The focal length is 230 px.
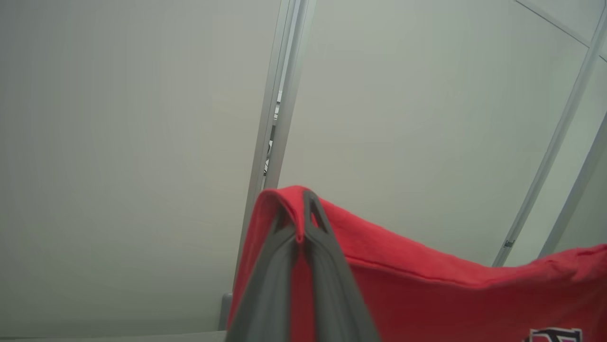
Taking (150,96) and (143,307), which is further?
(143,307)

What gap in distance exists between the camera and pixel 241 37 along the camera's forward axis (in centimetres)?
49.2

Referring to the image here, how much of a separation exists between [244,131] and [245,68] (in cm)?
13.8

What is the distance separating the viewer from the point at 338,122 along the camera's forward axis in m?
0.628

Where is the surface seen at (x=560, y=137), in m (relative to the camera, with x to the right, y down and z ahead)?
(0.933, -0.155, 0.804)

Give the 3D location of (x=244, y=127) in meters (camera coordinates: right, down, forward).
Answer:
(-0.142, -0.127, 0.554)

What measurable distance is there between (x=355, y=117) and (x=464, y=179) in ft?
1.659

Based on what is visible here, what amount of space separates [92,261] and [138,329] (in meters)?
0.241

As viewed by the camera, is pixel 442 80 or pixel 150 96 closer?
pixel 150 96

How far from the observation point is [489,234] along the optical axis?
96.5 centimetres

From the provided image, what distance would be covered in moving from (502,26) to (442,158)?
44.0 cm

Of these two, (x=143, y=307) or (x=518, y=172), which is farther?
(x=518, y=172)

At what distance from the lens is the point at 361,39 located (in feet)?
1.891

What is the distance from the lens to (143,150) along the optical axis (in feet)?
1.640

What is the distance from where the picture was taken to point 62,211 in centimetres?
48.1

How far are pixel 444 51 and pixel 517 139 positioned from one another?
1.612ft

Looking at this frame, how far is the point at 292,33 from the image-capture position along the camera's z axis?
517 millimetres

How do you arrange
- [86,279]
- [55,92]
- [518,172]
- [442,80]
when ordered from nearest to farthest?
[55,92]
[86,279]
[442,80]
[518,172]

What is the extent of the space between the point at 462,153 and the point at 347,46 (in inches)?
21.16

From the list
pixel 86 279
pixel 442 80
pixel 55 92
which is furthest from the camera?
pixel 442 80

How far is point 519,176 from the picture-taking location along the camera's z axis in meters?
0.908

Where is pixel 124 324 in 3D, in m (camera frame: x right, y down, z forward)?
(-0.486, 0.389, 0.599)

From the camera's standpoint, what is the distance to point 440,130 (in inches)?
28.76
